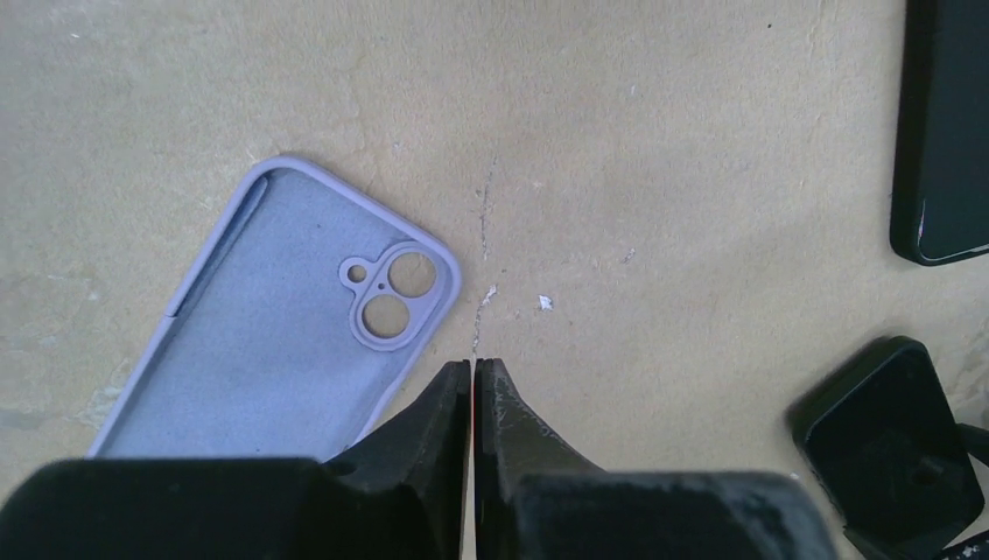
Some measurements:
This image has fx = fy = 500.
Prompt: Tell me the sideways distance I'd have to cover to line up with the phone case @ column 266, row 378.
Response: 7.4 centimetres left, roughly.

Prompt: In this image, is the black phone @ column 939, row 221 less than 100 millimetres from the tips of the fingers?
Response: No.

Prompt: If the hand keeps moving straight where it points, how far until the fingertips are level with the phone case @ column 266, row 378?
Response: Roughly 1.2 centimetres.

